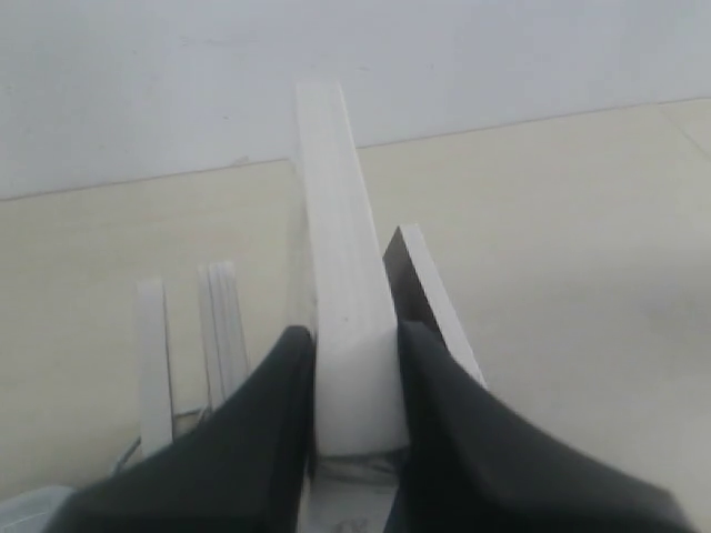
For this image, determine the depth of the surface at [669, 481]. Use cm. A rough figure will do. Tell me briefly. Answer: Roughly 44cm.
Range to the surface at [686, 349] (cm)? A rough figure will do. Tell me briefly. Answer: Its depth is about 52cm.
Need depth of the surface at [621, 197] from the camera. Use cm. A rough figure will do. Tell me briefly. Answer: I'd estimate 65cm.
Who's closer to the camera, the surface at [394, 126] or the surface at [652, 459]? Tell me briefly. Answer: The surface at [652, 459], by the look of it.
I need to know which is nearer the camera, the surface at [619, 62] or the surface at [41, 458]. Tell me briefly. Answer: Going with the surface at [41, 458].
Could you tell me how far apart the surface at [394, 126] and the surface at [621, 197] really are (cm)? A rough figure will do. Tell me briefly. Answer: Looks like 28cm.
